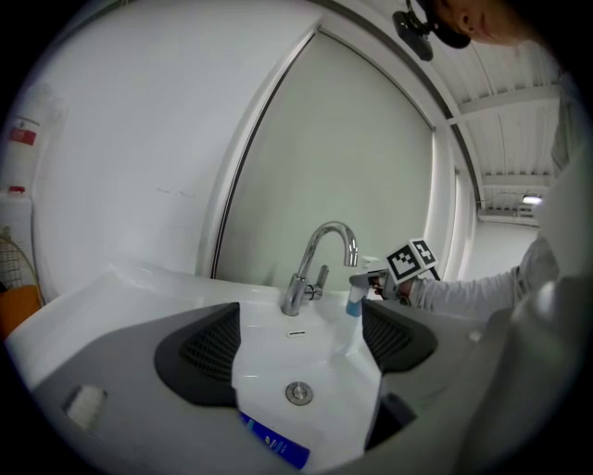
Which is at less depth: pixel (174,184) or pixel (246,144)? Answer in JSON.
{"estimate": "pixel (174,184)"}

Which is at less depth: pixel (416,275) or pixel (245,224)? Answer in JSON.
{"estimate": "pixel (416,275)"}

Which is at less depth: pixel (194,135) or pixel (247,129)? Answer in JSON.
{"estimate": "pixel (194,135)"}

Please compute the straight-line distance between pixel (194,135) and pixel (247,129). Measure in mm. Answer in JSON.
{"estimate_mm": 203}

